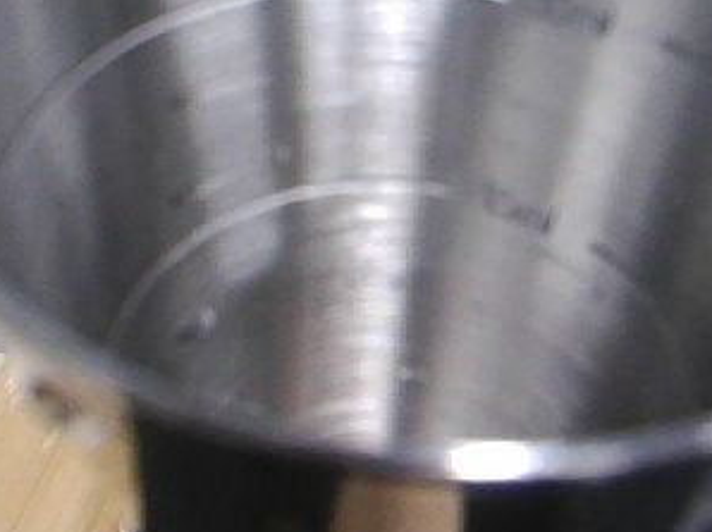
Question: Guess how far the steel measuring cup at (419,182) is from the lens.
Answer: 120 mm.

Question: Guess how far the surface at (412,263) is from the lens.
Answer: 124 mm.

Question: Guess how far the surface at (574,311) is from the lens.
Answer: 120 mm.

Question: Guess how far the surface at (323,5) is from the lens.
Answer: 108 mm.

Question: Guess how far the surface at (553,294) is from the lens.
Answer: 121 mm.

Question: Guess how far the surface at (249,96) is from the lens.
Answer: 110 mm.

